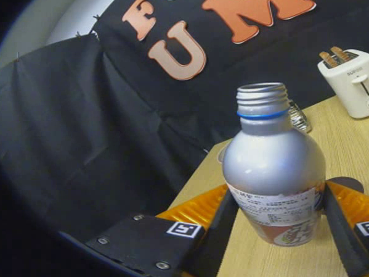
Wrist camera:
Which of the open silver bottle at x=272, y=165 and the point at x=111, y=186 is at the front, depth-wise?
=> the open silver bottle at x=272, y=165
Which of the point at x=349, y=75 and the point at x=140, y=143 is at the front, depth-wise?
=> the point at x=349, y=75
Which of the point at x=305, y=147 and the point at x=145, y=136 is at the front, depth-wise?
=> the point at x=305, y=147
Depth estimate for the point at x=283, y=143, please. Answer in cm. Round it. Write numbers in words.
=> ten centimetres
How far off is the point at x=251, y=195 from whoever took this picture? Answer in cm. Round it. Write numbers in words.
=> eleven centimetres
